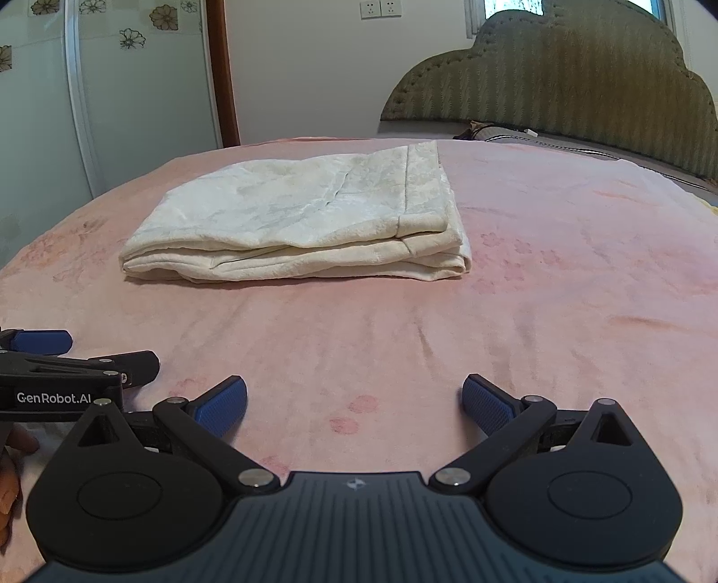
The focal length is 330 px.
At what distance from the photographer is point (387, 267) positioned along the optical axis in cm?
22.7

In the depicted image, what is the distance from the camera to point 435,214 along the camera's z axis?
0.22 meters

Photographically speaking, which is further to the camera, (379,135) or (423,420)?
(379,135)

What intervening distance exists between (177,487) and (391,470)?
92 millimetres

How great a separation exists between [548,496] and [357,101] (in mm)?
1521

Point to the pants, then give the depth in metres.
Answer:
[305, 220], 0.235 metres

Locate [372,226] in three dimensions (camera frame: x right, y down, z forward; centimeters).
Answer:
(1.0, -5.1, 22.0)

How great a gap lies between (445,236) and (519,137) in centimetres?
104.4

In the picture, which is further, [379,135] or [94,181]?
[379,135]

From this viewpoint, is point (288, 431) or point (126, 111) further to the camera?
point (126, 111)

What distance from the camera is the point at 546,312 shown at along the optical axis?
0.19 metres

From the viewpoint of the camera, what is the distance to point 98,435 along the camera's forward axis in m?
0.07

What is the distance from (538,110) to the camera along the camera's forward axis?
108.3cm

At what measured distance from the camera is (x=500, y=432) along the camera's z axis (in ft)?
0.23

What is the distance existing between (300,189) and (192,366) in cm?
21.3

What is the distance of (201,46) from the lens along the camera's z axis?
1070mm

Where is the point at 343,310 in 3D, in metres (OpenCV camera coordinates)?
(-0.008, 0.005, 0.203)

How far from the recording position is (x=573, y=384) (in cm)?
14.2

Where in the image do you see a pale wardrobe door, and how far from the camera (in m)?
(112, 90), 0.715 m
